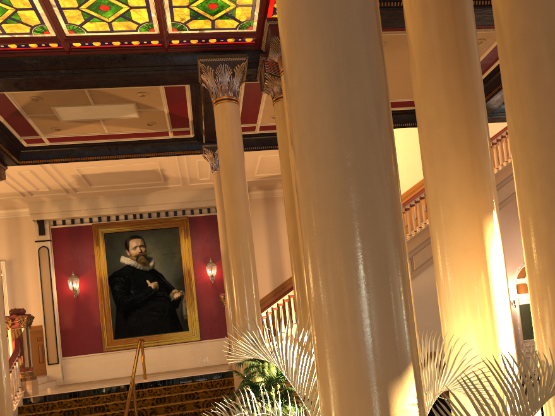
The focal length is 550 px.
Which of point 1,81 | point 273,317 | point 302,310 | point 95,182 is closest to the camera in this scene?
point 302,310

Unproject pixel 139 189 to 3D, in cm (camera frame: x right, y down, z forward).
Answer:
(-355, -44, 1470)

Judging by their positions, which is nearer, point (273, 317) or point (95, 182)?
point (95, 182)

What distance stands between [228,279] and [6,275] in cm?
765

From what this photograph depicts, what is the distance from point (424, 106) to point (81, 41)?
5919mm

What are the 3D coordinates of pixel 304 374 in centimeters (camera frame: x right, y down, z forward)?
(12, 66, 213)

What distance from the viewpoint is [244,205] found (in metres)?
7.48

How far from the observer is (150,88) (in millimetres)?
9135

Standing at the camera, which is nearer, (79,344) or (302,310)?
(302,310)

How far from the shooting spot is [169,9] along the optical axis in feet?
23.6

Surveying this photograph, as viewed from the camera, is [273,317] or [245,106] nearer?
[245,106]

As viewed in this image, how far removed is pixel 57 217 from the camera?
1480cm

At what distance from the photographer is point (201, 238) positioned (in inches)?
609

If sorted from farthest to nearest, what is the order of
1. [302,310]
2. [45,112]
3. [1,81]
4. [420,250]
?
1. [420,250]
2. [45,112]
3. [1,81]
4. [302,310]

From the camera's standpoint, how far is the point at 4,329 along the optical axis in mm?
9834

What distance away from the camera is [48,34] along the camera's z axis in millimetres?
7449

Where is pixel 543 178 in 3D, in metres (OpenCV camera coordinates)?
(0.92, -0.10, 1.90)

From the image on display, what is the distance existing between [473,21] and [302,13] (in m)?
1.43

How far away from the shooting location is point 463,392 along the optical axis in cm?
198

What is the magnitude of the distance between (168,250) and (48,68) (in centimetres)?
799

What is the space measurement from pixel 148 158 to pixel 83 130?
2.23 meters

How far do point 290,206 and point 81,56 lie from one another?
135 inches

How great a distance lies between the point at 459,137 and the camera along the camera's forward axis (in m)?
2.74
